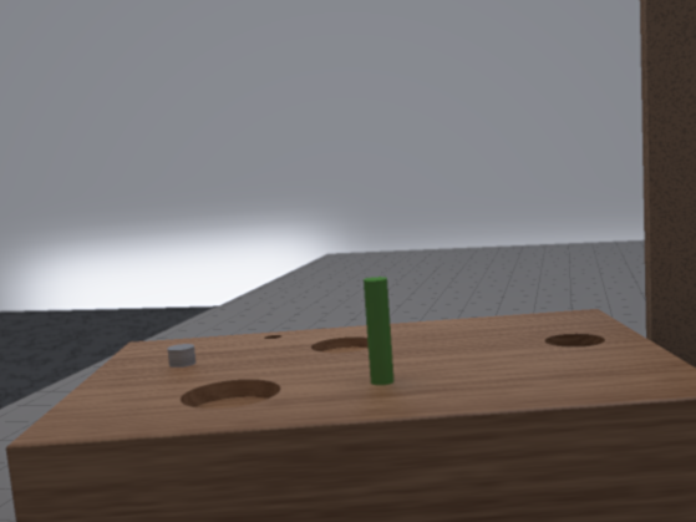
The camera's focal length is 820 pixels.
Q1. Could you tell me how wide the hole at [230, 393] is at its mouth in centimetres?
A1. 3.0 cm.

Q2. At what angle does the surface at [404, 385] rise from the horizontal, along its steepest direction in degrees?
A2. 0°.

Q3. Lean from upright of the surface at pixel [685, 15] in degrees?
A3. 0°.

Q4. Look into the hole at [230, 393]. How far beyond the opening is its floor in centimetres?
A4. 0.6 cm.

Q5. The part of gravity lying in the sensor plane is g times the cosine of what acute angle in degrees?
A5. 7°.

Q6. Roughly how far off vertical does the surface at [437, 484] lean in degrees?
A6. 0°.

